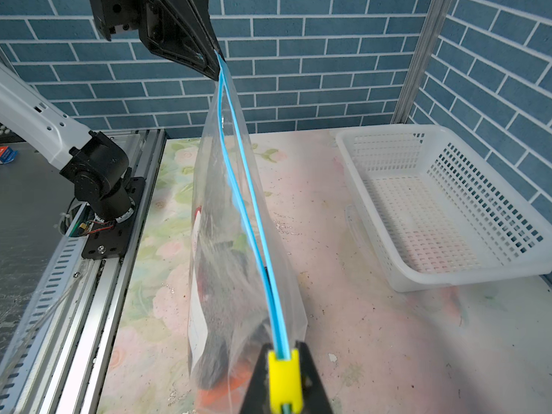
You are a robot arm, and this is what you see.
Is the point at [211, 35] more in the foreground than the point at [112, 387]?
Yes.

Which is closer: the point at [157, 251], the point at [480, 99]?
The point at [157, 251].

Would you say the point at [82, 53] or the point at [366, 410] is farther from the camera?
The point at [82, 53].

Depth of the point at [420, 413] from the viewer?
12.1 inches.

